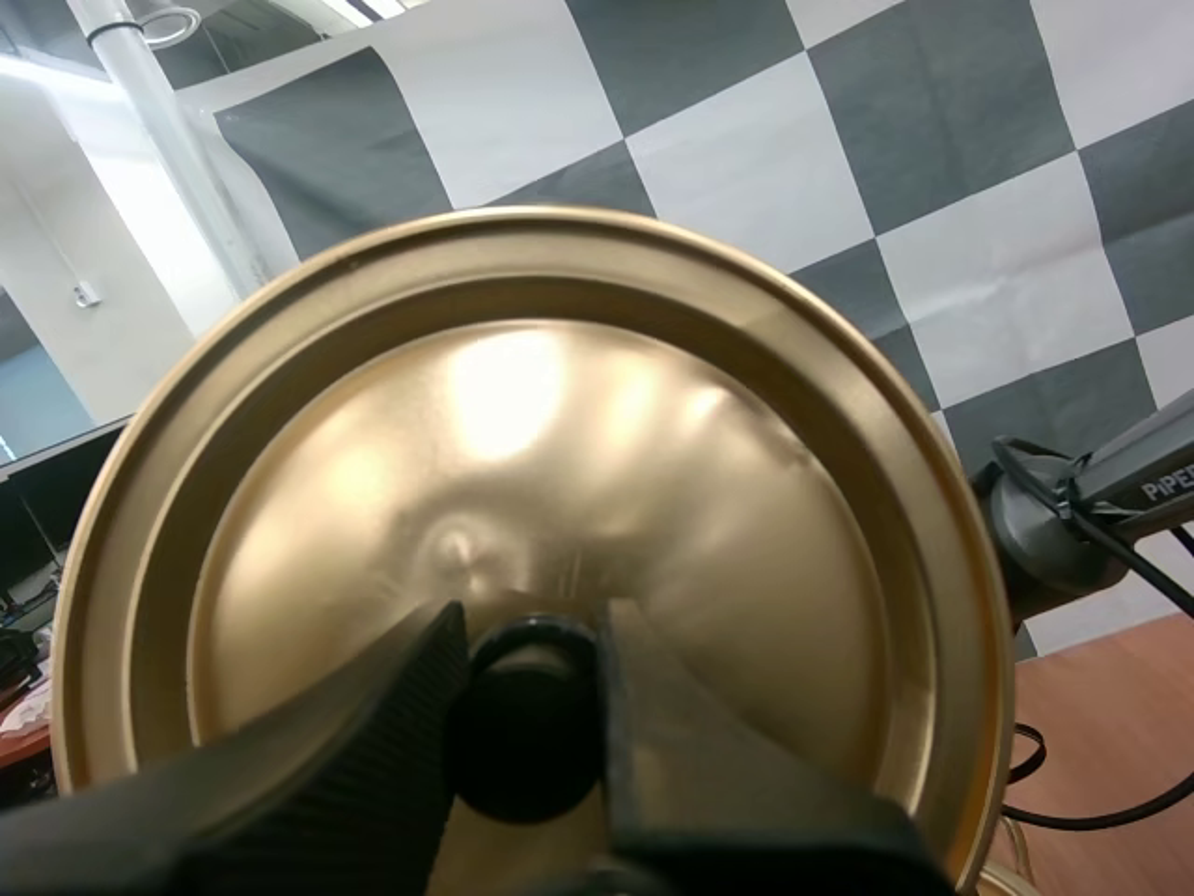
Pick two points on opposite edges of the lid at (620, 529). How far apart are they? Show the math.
Physical size ≈ 17.3 cm
Edge pixels: (103, 473), (995, 570)
Size in the image = √((995 − 103)² + (570 − 473)²) = 897 px
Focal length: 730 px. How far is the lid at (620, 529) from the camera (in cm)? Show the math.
Depth = focal length × physical size / size in the image = 730 × 17.3 / 897 = 14.1 cm
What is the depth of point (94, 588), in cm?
13.9
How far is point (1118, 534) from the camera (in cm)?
34.2
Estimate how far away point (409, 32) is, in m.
0.59
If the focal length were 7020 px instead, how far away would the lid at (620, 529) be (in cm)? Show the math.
Depth = focal length × physical size / size in the image = 7020 × 17.3 / 897 = 135.4 cm
